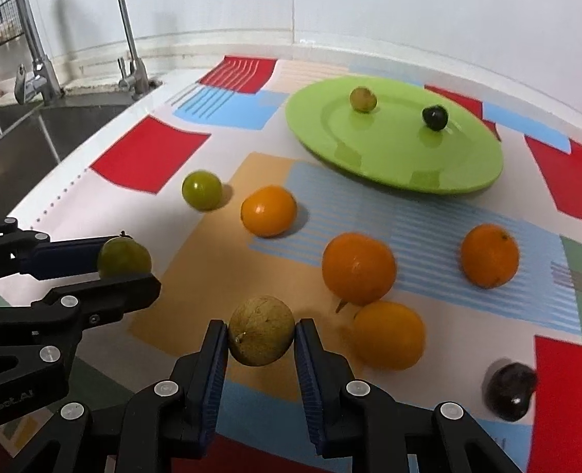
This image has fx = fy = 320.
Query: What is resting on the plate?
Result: Two small round fruit-like objects, one brownish and one dark, are on the plate.
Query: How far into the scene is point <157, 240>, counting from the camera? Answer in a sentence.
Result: From the lens, point <157, 240> is about 20.3 centimeters away.
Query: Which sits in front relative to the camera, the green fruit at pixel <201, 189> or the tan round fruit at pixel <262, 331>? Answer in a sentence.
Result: For the green fruit at pixel <201, 189> versus the tan round fruit at pixel <262, 331>, closer to the camera is the tan round fruit.
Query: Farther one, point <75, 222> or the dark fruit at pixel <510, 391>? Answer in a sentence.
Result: Of the two, point <75, 222> and the dark fruit at pixel <510, 391>, the farther is point <75, 222>.
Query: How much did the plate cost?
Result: Can't tell from the photo
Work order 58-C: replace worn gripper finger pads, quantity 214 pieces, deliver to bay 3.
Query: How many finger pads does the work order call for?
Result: 214 pieces
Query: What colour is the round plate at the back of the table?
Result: Light green
